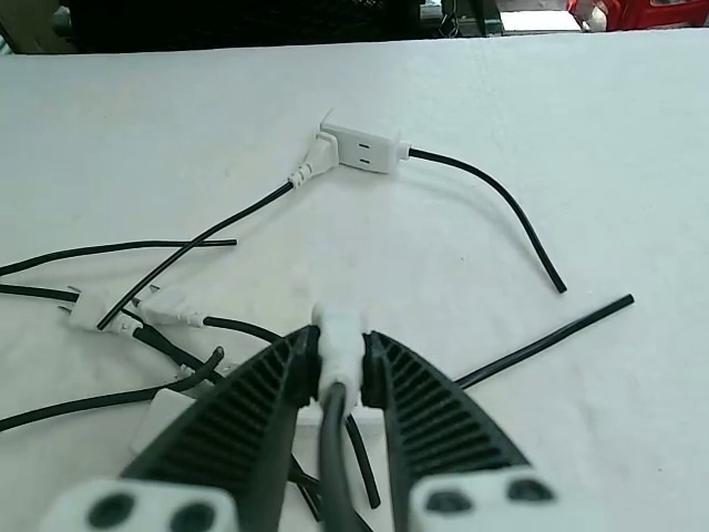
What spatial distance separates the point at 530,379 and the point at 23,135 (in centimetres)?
36.0

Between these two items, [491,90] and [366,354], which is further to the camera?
[491,90]

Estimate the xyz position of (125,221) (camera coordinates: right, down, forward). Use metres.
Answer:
(-0.142, -0.027, 0.298)

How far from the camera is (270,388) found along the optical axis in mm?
107

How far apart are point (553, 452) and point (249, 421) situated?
169mm

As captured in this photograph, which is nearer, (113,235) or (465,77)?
(113,235)

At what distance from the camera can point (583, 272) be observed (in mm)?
268

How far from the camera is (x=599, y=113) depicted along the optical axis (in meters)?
0.337

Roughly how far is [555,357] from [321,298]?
120 mm

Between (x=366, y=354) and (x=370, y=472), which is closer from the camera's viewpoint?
(x=366, y=354)

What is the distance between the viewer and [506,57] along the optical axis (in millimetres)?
376

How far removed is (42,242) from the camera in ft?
0.955

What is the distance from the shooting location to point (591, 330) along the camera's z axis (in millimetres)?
249

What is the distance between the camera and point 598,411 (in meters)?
0.227

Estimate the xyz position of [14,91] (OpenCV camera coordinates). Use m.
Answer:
(-0.262, -0.131, 0.372)

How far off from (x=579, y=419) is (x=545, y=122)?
7.80 inches

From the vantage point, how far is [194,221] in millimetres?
296

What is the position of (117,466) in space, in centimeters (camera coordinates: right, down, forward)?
(-10.9, 8.8, 22.1)

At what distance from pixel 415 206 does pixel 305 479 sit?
0.531ft

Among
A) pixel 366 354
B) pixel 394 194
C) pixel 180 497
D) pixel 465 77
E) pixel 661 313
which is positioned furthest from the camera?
pixel 465 77

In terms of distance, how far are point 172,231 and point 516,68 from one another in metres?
0.267

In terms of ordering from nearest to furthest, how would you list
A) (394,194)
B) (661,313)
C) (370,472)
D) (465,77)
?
(370,472) → (661,313) → (394,194) → (465,77)

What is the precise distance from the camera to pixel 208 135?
1.104 feet
